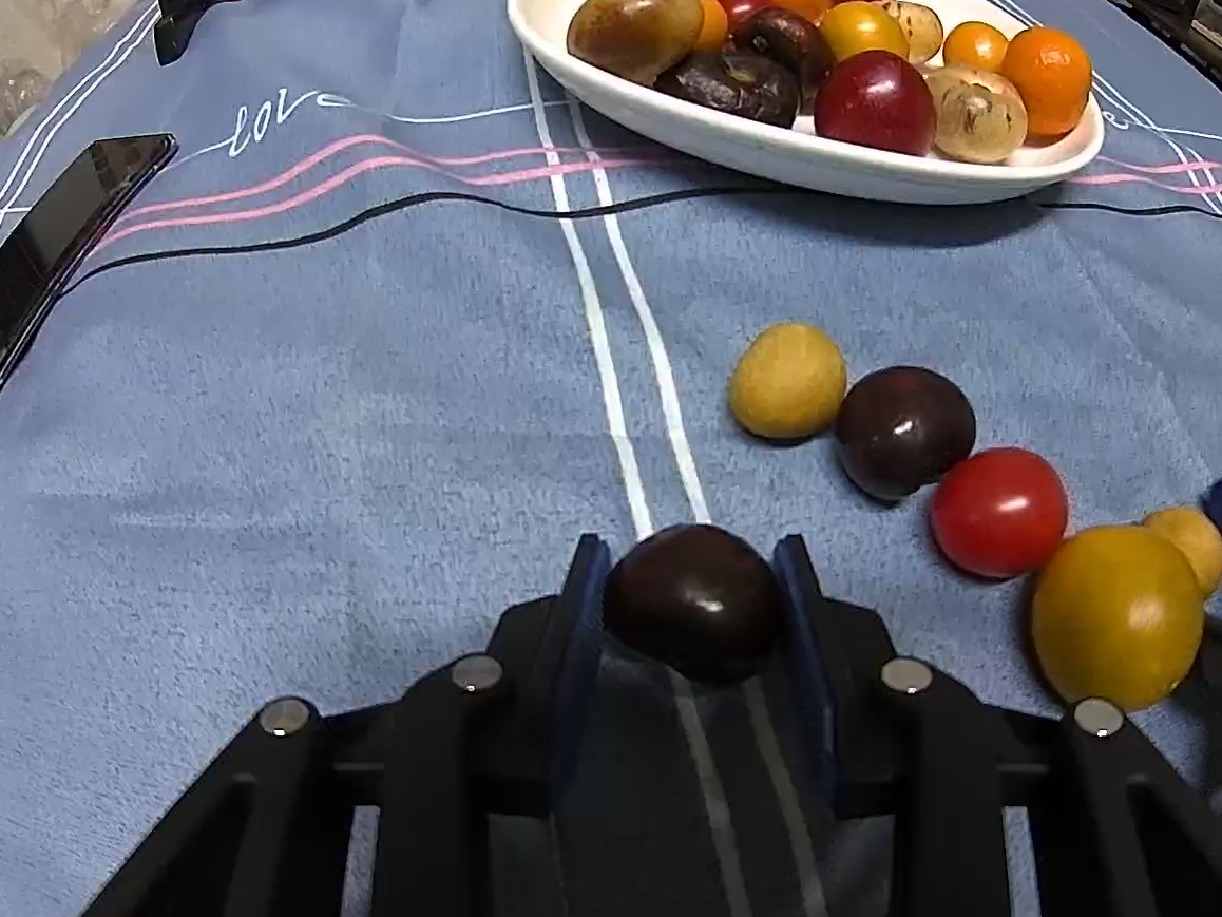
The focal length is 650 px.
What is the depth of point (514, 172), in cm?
19.7
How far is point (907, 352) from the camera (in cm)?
16.8
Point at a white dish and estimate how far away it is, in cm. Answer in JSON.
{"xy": [795, 151], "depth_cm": 16.4}
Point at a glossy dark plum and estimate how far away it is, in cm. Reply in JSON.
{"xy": [694, 602], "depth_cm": 10.3}
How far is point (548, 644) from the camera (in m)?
0.087
